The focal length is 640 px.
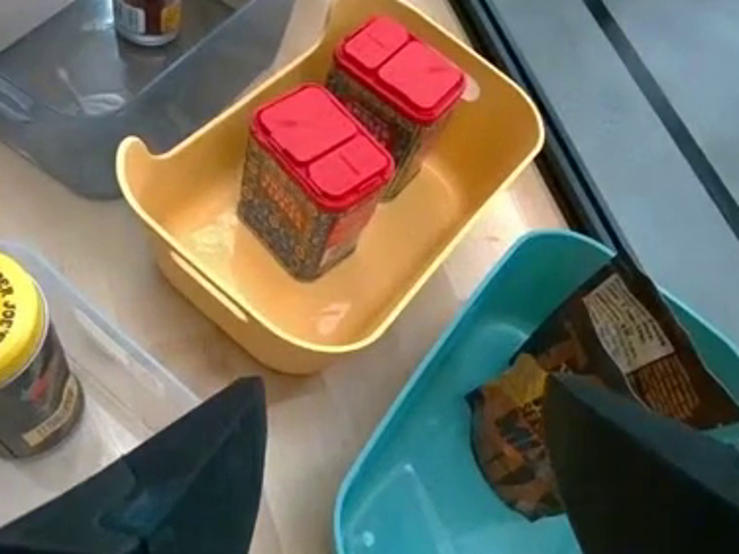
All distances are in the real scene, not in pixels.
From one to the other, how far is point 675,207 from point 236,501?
5.881 feet

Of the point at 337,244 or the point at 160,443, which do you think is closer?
the point at 160,443

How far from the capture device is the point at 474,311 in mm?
332

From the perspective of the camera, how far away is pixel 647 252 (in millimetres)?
1577

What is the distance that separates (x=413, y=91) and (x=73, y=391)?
219 millimetres

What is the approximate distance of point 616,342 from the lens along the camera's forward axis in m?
0.30

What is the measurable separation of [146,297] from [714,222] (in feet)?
5.55

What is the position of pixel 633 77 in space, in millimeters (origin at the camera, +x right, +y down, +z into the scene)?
(753, -569, 1867)

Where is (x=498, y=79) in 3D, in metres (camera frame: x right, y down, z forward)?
(0.071, -0.109, 0.360)

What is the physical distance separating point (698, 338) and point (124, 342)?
26.4 centimetres

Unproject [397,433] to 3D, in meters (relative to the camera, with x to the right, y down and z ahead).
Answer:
(0.014, 0.081, 0.330)

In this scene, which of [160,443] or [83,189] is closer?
[160,443]

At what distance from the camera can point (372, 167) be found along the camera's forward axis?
0.986 feet

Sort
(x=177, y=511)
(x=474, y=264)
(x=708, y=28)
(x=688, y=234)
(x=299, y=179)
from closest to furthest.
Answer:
(x=177, y=511)
(x=299, y=179)
(x=474, y=264)
(x=688, y=234)
(x=708, y=28)

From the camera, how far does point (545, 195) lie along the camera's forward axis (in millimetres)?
437

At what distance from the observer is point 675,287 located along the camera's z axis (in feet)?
5.08

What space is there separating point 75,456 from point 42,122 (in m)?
0.16

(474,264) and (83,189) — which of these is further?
(474,264)

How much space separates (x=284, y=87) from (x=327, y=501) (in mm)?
219

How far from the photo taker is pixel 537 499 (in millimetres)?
312

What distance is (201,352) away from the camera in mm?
327

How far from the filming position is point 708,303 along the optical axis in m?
1.55

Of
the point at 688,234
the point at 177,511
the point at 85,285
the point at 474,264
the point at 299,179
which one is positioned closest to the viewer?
the point at 177,511
